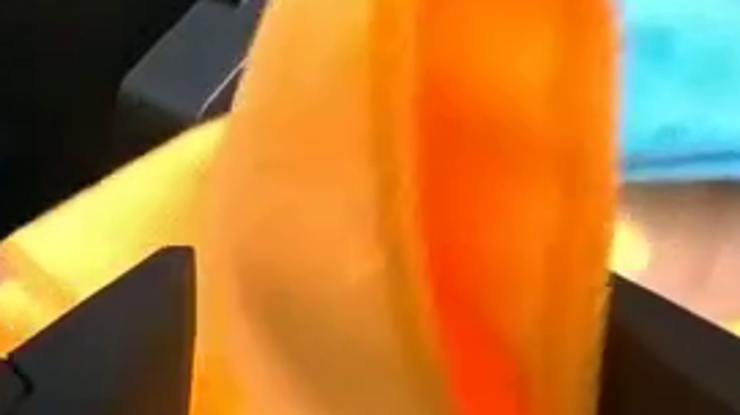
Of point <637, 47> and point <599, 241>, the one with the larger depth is point <637, 47>.
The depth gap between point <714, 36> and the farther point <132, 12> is 0.33 metres.
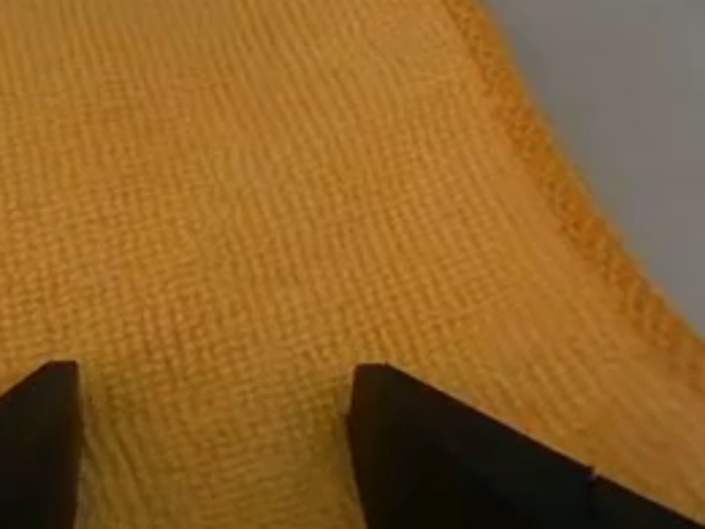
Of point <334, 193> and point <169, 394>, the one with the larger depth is point <334, 193>.
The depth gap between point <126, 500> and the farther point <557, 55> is 0.06 metres.
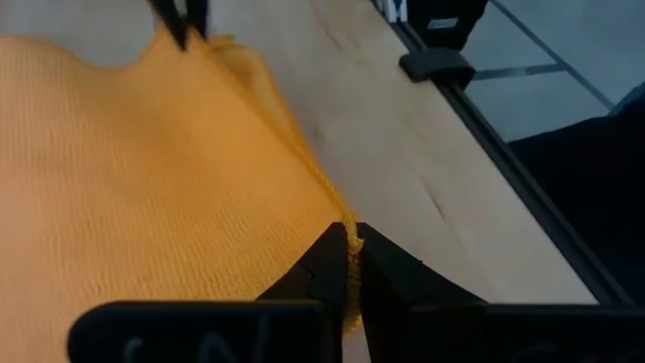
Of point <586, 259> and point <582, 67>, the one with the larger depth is point <582, 67>.
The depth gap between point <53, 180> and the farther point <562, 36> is 1.93 metres.
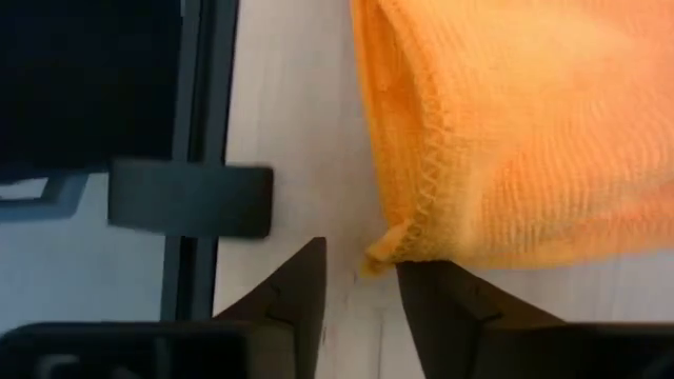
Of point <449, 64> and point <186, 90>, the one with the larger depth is point <186, 90>.
